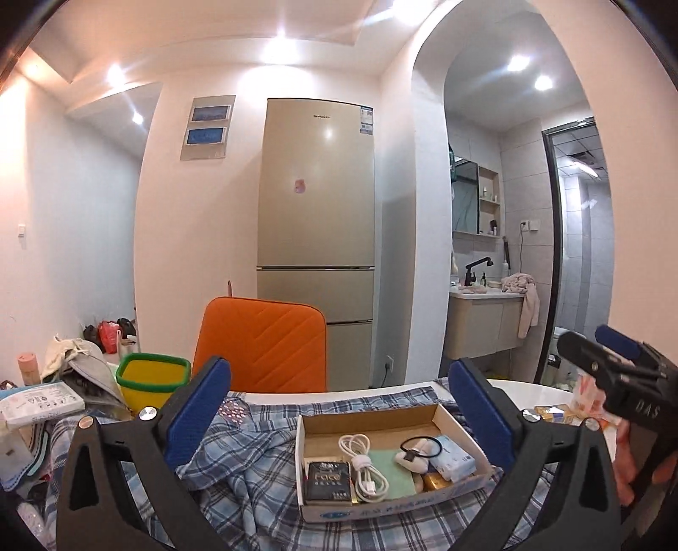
<question>The surface at (253, 274) or the surface at (300, 131), farther from camera?</question>
<answer>the surface at (253, 274)</answer>
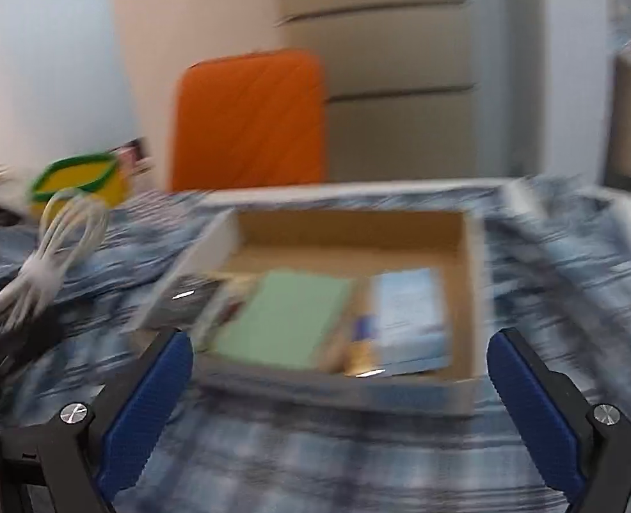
<question>The surface at (350, 30) or the surface at (239, 157), farther from camera?</question>
<answer>the surface at (350, 30)</answer>
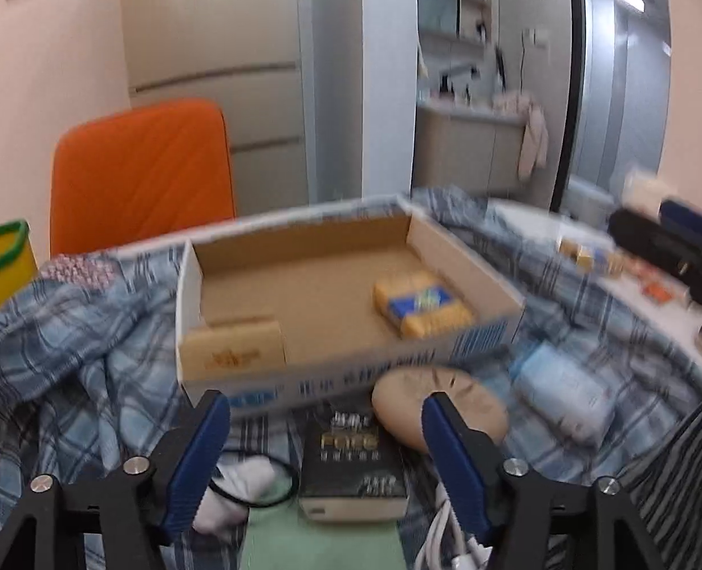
<question>The surface at (240, 381) or the surface at (445, 295), farther from camera?</question>
<answer>the surface at (445, 295)</answer>
